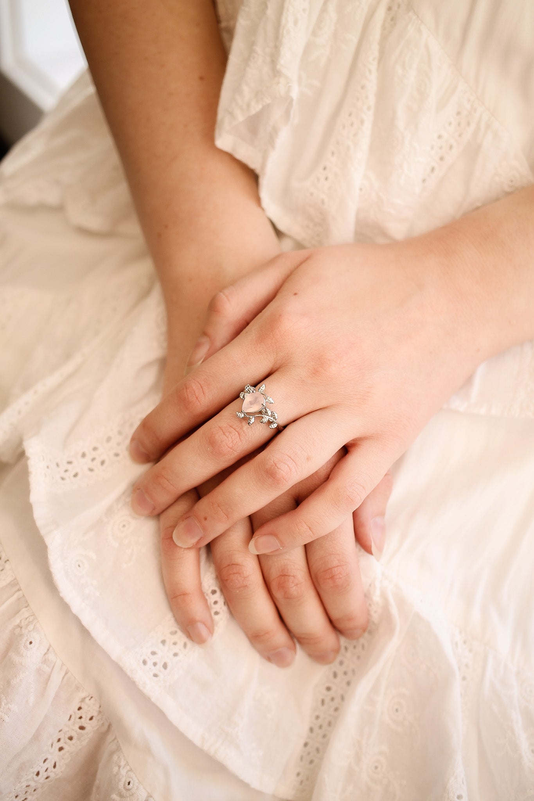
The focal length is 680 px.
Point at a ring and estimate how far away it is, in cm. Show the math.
Position in the image: (258, 406)
Endpoints: (243, 389), (280, 430)
Size in the image = √((280 − 243)² + (430 − 389)²) = 55 px
Real size ≈ 2.3 cm
Depth = focal length × real size ÷ size in the image = 680 × 2.3 ÷ 55 = 28.4 cm
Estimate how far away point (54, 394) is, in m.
0.34
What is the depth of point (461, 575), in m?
0.29
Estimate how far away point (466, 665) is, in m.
0.28
